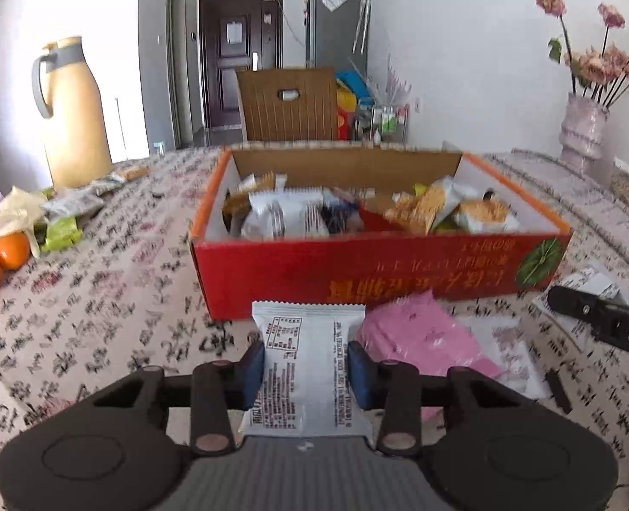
the flat white foil packet at (308,364) z-depth: 5 inches
estimated depth of the spot at (377,357): 7 inches
the spot at (351,153) or the spot at (376,344) farther away: the spot at (351,153)
camera depth of the red cardboard box at (377,271): 8 inches
the spot at (217,52) z distance from camera: 146 inches
far object the spot at (485,75) vs the spot at (85,295): the spot at (485,75)
direct distance the flat white foil packet at (308,364)–the red cardboard box at (377,271): 4 inches
range the spot at (376,344) to the spot at (485,75): 54 inches
